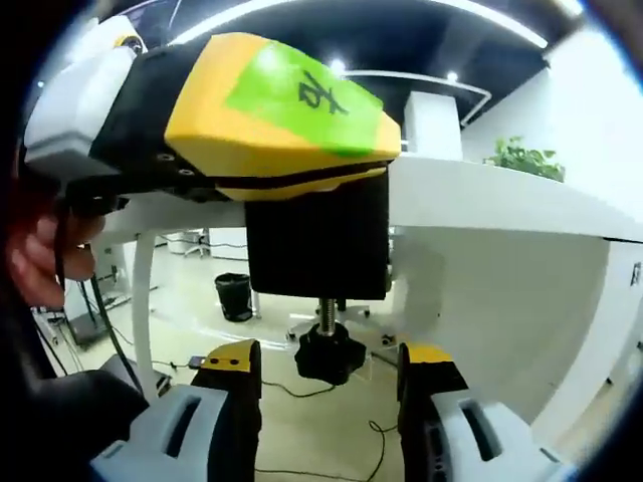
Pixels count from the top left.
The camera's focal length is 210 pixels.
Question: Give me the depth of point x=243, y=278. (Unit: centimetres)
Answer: Approx. 137.1 cm

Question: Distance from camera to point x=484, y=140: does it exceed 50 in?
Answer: Yes

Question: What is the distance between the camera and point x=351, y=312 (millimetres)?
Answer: Approx. 1347 mm

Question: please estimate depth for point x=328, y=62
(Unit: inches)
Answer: Approx. 84.6 in

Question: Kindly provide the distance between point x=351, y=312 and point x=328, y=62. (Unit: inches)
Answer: Approx. 120.4 in

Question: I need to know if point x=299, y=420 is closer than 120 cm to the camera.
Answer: Yes

